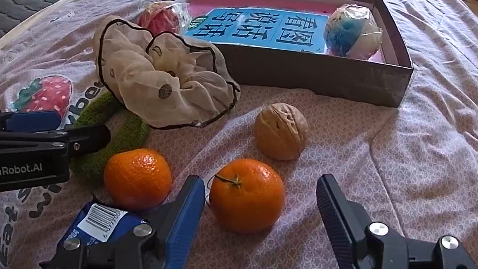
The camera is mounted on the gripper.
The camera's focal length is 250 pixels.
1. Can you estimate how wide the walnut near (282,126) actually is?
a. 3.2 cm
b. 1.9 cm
a
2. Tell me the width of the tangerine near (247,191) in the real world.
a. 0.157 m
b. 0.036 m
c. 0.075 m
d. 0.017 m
b
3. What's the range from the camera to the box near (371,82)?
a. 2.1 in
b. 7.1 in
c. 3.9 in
b
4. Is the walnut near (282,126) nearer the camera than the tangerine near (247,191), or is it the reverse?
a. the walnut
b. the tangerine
b
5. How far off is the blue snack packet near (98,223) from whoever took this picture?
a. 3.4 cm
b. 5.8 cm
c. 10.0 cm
c
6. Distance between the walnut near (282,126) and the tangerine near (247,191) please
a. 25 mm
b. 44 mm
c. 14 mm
b
